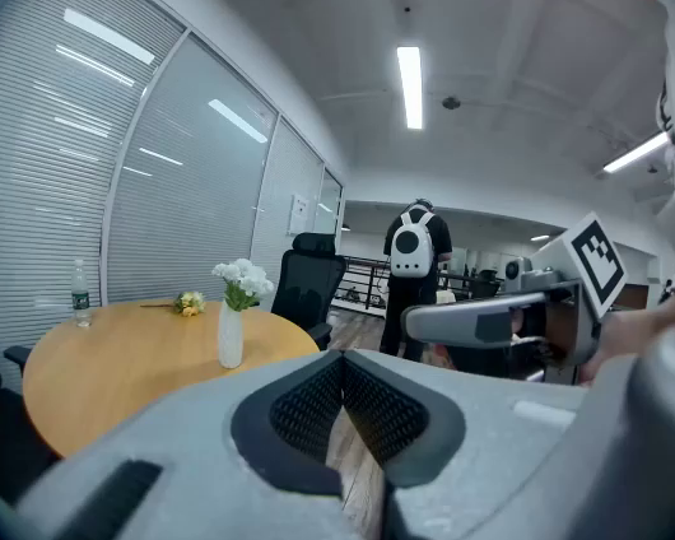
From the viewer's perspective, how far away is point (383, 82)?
71.49 inches

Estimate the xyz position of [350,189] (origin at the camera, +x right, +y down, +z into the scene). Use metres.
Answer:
(0.266, -1.630, 3.659)

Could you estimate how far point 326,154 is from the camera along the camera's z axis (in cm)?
260.1

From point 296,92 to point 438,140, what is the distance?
9.311 feet

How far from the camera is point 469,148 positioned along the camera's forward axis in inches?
109.86

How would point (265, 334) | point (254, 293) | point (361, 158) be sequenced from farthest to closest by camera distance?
point (361, 158) > point (265, 334) > point (254, 293)

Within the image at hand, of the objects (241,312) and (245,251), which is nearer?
(241,312)

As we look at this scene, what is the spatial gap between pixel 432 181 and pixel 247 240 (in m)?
3.266

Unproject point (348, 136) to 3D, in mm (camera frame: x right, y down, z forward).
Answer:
(198, -2565, 3218)

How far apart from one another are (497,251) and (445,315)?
4675mm

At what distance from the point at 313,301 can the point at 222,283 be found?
30.97 inches

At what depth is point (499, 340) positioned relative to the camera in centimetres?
9.3

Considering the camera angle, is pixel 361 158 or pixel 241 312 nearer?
pixel 241 312

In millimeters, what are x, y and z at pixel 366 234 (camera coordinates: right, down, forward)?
(686, -839, 4506)

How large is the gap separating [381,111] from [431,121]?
101.5 cm

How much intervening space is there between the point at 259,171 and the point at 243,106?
56.8cm

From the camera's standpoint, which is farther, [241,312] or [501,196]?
[501,196]

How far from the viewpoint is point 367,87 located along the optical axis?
77.32 inches

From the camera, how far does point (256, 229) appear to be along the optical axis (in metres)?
1.660

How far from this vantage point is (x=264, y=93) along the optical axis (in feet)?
4.117

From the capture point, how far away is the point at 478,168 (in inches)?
109.75

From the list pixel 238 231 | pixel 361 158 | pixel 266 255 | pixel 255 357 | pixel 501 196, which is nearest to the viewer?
pixel 255 357

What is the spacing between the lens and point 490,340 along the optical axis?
0.096m
